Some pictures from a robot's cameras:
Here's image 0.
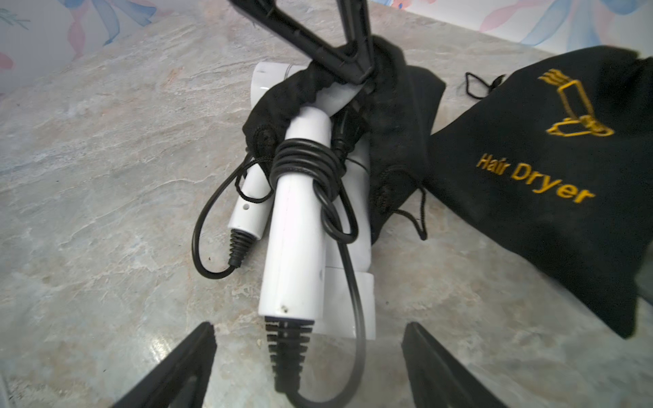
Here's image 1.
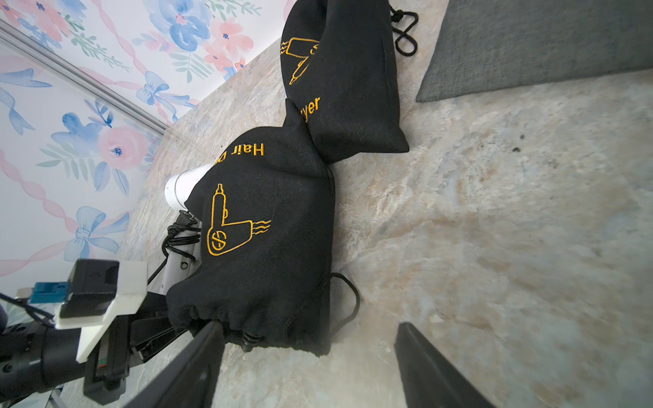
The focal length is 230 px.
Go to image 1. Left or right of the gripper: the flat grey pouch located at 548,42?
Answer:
right
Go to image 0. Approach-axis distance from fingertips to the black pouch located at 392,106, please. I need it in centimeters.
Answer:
9.9cm
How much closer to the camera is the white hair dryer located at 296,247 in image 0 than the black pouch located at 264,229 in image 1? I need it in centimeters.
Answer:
10.7cm
